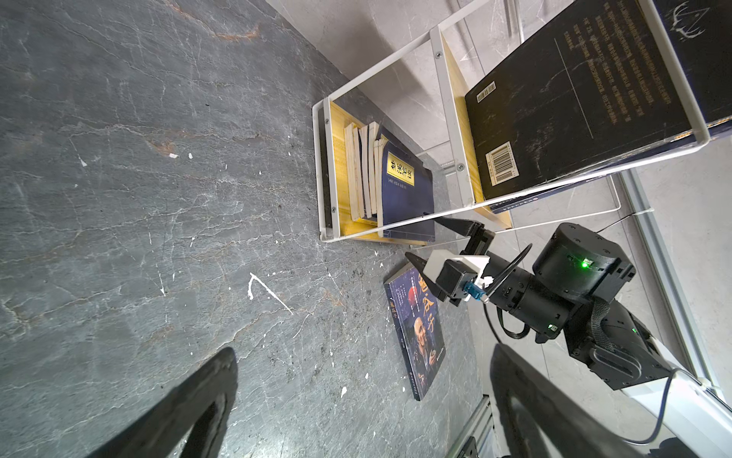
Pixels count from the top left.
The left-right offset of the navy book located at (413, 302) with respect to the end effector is 99 mm right.
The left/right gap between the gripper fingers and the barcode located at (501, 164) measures 155 mm right.
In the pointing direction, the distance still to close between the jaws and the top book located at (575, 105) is 189 mm.
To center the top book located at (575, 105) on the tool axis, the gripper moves 196 mm right and 68 mm up.
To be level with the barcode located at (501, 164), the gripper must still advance 215 mm.
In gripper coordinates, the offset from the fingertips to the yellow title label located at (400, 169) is 61 mm right, 32 mm down and 338 mm forward.
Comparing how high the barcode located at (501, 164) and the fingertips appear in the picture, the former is higher.
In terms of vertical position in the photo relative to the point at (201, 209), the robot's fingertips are further down.
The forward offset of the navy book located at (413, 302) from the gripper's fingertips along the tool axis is 321 mm.
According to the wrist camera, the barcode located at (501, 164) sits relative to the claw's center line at 9 mm up.
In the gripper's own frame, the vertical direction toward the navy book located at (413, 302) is down.
